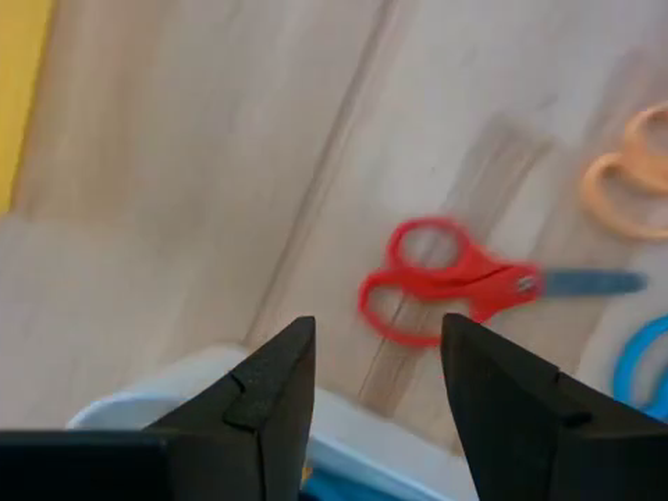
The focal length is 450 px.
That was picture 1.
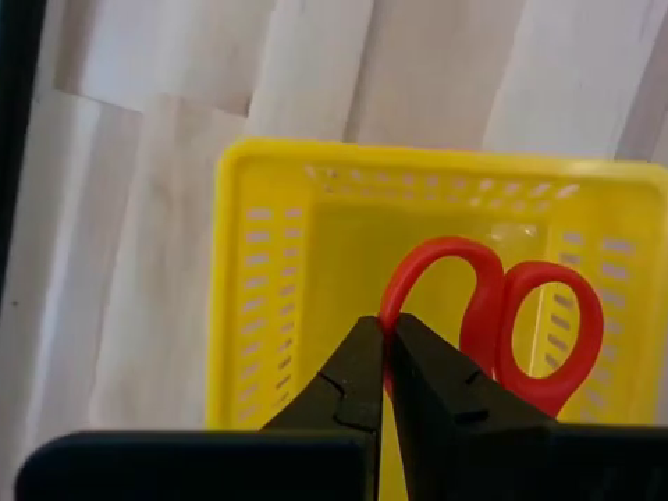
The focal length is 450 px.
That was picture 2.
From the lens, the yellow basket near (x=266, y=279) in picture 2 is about 147 mm away.
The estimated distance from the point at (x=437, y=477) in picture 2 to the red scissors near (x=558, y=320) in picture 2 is 113 mm.
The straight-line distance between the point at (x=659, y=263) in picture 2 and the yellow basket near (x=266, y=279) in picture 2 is 108 mm.
